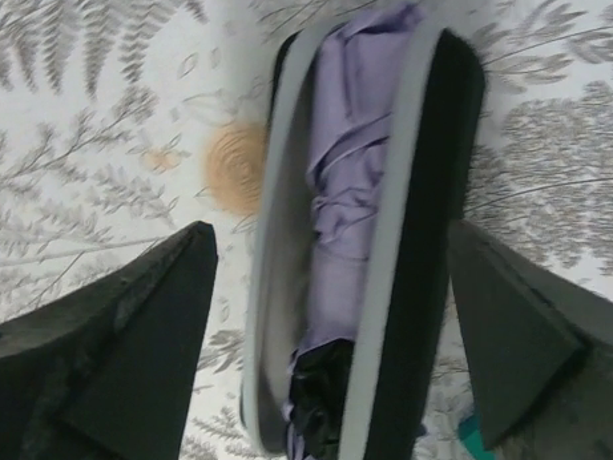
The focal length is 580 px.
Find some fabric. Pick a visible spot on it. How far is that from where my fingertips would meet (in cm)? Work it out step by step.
Where the fingertips would meet: pixel (330, 233), depth ≈ 14.9 cm
Fabric: pixel (362, 55), depth ≈ 20.2 cm
Ahead = object depth - fingertip depth = 20.2 - 14.9 = 5.3 cm
Right of the fingertips ≈ 1.1 cm
Down from the fingertips ≈ -5.6 cm
Straight-line distance = √(ahead² + right² + down²) = √(5.3² + 1.1² + (-5.6)²) = 7.8 cm
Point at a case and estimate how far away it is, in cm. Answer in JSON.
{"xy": [439, 95], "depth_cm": 18.7}
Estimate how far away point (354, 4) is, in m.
0.26
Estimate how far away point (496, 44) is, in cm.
25.9
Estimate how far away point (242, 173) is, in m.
0.28
